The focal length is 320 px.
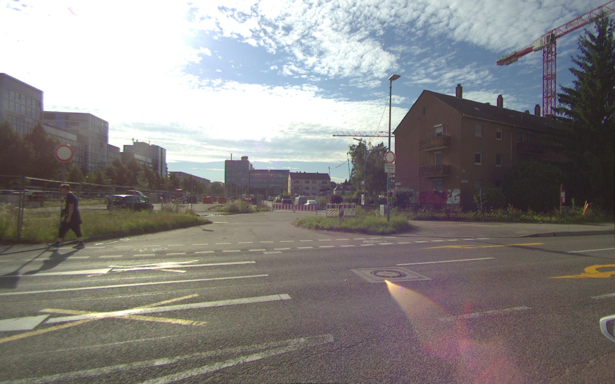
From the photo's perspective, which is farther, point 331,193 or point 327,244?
point 331,193

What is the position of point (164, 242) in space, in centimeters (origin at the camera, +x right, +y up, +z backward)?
(-475, -151, -1031)

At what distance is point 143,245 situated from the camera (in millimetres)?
9600

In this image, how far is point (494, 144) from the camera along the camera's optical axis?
111 feet

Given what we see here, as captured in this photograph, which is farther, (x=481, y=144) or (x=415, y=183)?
(x=415, y=183)

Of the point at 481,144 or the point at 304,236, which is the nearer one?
the point at 304,236

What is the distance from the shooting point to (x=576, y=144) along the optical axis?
3030 centimetres

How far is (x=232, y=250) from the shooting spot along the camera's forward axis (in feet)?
29.4

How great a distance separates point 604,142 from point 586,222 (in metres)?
17.6

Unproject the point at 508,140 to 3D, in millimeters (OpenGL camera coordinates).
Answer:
(21842, 5740, -34687)

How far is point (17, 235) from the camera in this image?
31.2 feet

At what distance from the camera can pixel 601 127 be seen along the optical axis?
94.8ft

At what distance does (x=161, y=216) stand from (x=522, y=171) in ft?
99.8

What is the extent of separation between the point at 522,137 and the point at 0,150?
67559 millimetres

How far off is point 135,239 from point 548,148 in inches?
1485

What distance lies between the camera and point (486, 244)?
1011 cm

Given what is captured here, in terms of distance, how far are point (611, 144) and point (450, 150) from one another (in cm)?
1359

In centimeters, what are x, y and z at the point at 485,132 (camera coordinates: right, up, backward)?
(1832, 616, -3294)

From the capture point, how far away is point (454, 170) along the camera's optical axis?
31.4 m

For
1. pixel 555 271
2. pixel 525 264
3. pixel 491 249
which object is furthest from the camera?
pixel 491 249

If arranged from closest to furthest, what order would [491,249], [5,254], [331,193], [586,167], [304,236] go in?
1. [5,254]
2. [491,249]
3. [304,236]
4. [586,167]
5. [331,193]

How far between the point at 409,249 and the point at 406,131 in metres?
30.7

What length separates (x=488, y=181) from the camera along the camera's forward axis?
3332 cm
